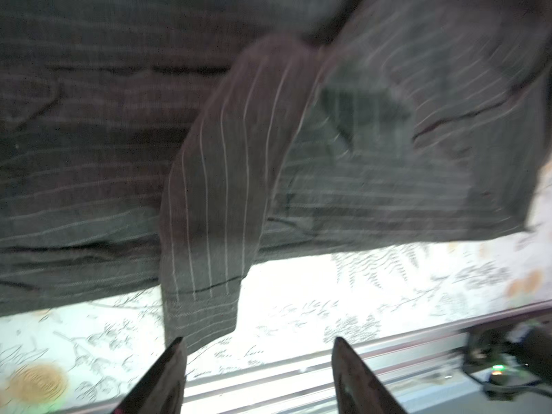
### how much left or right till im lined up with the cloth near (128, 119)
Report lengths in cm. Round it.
Left by 9 cm.

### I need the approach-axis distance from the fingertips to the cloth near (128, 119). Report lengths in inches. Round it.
Approximately 4 in.

